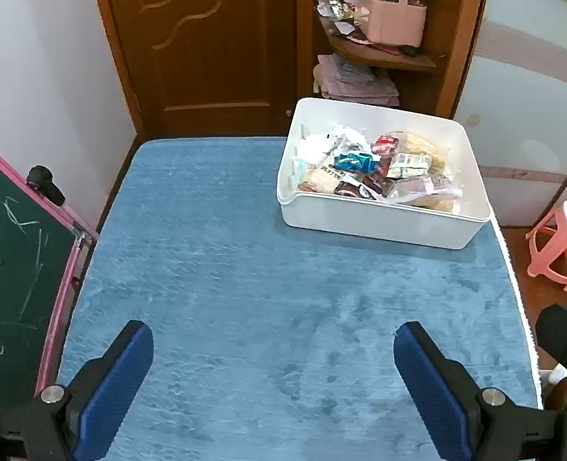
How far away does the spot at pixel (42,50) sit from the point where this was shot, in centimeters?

The depth is 78.4 centimetres.

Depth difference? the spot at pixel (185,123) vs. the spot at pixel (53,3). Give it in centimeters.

Roughly 86.0 centimetres farther from the camera.

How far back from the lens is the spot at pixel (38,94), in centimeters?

Depth: 81.2 centimetres.

